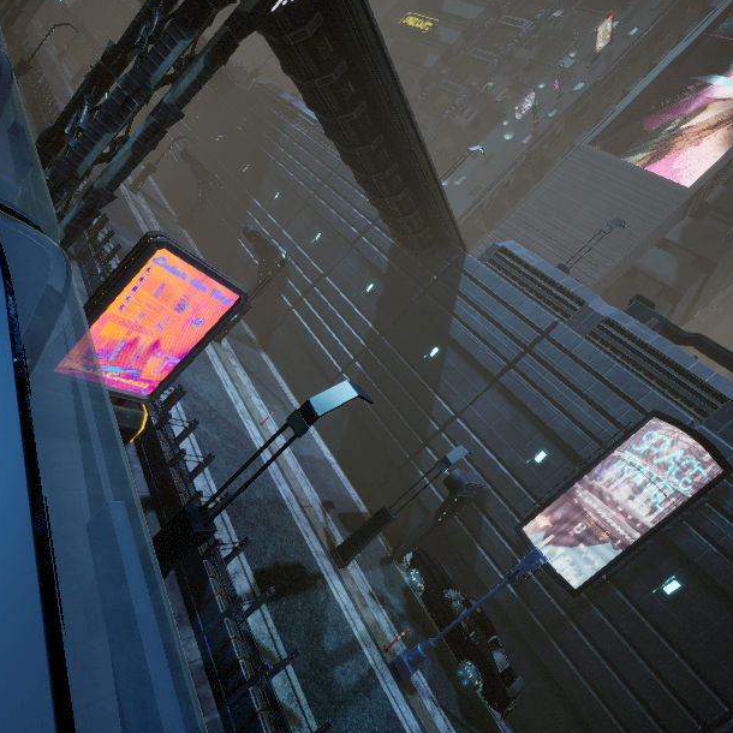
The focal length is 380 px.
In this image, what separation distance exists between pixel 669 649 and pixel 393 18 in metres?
61.8

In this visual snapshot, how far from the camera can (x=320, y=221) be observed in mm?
25341

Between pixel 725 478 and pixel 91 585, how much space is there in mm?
17515

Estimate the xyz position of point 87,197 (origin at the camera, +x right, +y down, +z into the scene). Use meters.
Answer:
(-7.68, -4.64, 10.77)

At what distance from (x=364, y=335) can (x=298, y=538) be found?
11.3 m

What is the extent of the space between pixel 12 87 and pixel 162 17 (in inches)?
760

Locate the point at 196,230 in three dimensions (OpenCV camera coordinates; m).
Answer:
(-13.86, -11.11, 31.78)

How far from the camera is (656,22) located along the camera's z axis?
3269cm

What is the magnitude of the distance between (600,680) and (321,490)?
11247 millimetres

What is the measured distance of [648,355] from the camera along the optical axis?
14856 mm

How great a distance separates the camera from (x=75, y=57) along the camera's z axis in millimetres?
64193

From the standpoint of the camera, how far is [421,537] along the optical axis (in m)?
15.8

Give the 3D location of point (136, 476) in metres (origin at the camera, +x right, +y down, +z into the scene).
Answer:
(-5.42, 2.60, 9.09)

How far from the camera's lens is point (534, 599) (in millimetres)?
13683

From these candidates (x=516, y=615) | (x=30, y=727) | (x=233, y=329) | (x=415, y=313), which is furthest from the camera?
(x=233, y=329)

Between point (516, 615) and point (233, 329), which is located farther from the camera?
point (233, 329)

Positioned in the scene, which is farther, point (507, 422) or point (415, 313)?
point (415, 313)

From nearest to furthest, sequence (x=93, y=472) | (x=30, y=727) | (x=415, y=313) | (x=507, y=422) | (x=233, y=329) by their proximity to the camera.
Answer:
(x=30, y=727) < (x=93, y=472) < (x=507, y=422) < (x=415, y=313) < (x=233, y=329)

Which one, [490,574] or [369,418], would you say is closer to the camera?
[490,574]

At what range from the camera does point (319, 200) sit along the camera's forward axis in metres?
25.7

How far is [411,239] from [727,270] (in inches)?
1605

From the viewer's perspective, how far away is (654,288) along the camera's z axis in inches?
1109

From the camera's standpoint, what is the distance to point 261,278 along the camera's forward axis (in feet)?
81.4
